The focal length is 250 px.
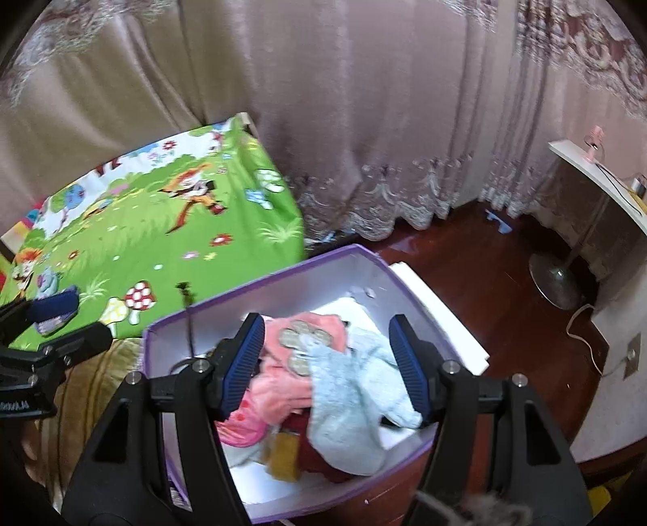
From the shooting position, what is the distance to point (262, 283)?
28.8 cm

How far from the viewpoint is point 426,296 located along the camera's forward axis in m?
0.385

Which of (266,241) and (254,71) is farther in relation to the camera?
(254,71)

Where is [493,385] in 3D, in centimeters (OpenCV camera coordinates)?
(6.0, 4.8, 6.5)

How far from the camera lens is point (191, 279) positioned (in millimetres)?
292

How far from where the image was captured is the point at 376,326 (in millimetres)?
357

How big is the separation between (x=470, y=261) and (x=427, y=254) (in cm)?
24.6

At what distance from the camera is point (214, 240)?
345 mm

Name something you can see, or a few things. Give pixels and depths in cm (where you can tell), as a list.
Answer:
- light blue towel (348, 393): 19.7 cm
- white flat board (441, 308)

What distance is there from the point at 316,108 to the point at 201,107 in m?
0.344

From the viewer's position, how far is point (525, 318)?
33.75 inches

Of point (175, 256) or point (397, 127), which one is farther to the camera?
point (397, 127)

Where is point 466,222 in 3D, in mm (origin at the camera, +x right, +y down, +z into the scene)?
(847, -178, 1345)

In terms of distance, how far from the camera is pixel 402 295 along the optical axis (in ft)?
0.921

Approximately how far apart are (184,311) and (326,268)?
186mm

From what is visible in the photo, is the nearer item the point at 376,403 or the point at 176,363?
the point at 376,403

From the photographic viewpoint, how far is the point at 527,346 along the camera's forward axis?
2.498ft

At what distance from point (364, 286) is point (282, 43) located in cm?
61.1
